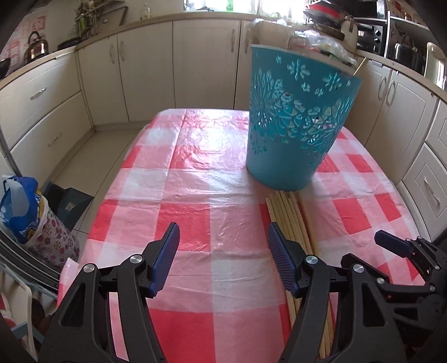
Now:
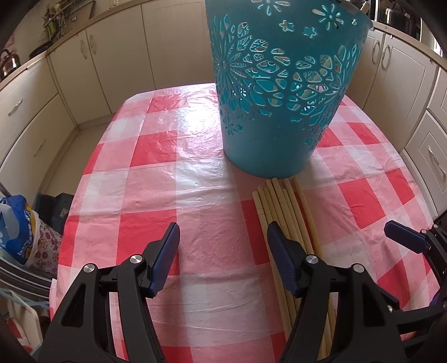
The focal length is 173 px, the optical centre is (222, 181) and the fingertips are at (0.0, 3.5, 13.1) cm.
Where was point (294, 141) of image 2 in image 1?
[301, 162]
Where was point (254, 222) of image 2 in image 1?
[266, 220]
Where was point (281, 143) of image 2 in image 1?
[292, 163]
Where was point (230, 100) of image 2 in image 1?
[260, 129]
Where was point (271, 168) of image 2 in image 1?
[282, 182]
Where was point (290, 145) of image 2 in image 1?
[298, 165]
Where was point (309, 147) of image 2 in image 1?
[311, 168]
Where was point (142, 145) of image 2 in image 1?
[179, 153]
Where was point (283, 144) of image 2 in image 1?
[294, 164]
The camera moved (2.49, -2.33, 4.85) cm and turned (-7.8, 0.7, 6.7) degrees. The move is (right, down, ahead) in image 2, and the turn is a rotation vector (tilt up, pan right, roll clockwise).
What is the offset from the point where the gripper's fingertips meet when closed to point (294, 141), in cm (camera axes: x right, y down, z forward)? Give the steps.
Same point in image 1: (301, 162)
Lens distortion: small
With the camera's turn undone = (301, 162) rotated by (7.8, -0.7, -6.7) degrees = (296, 129)
Parallax in y = 129 − 141 = -12 px
Pixels from centre = 129 − 181 = -52 px
Depth = (focal length × move down − pixels from centre × move ahead) ÷ parallax = (173 × (-2.33) − (-52) × 4.85) ÷ (-12) = (-403.09 − (-252.2)) ÷ (-12) = -150.89 ÷ (-12) = 12.6 cm
Right of the camera ≈ 5.7 cm
Down from the camera ≈ -3.2 cm
From the fingertips = (right, down, depth) − fingertips = (5.7, -3.2, 12.6) − (0.0, 3.5, 13.1) = (5.7, -6.7, -0.5) cm
Would the fingertips close on that exact spot? no
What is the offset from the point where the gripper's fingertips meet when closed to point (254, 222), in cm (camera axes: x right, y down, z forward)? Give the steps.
Same point in image 1: (266, 220)
Lens distortion: small
With the camera's turn undone = (266, 220) rotated by (7.8, -0.7, -6.7) degrees = (266, 191)
Parallax in y = 191 − 222 = -31 px
Pixels from centre = 191 − 181 = 10 px
Depth = (focal length × move down − pixels from centre × move ahead) ÷ parallax = (173 × (-2.33) − 10 × 4.85) ÷ (-31) = (-403.09 − 48.5) ÷ (-31) = -451.59 ÷ (-31) = 14.6 cm
Right of the camera ≈ 2.8 cm
Down from the camera ≈ 3.6 cm
From the fingertips = (right, down, depth) − fingertips = (2.8, 3.6, 14.6) − (0.0, 3.5, 13.1) = (2.8, 0.1, 1.5) cm
Would the fingertips close on that exact spot? maybe
